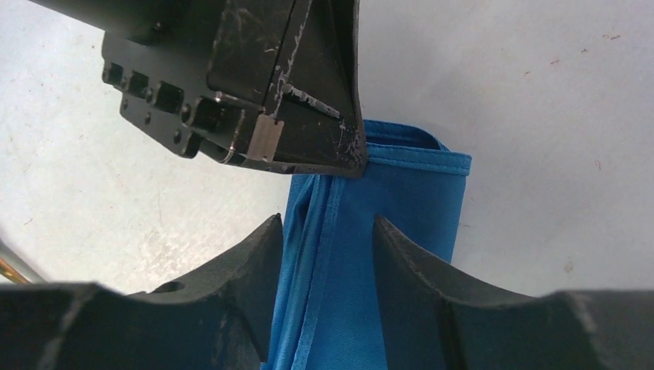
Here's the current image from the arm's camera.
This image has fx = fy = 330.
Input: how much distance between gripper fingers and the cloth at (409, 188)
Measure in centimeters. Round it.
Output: 4 centimeters from the fingertips.
